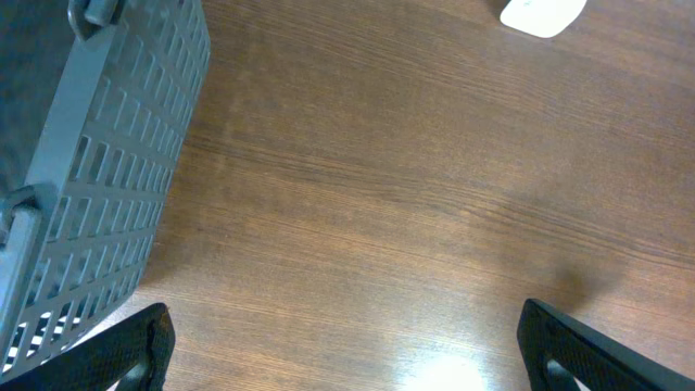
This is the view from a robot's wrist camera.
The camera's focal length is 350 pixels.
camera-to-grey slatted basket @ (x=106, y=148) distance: 0.237 meters
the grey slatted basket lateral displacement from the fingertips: left by 0.164 meters
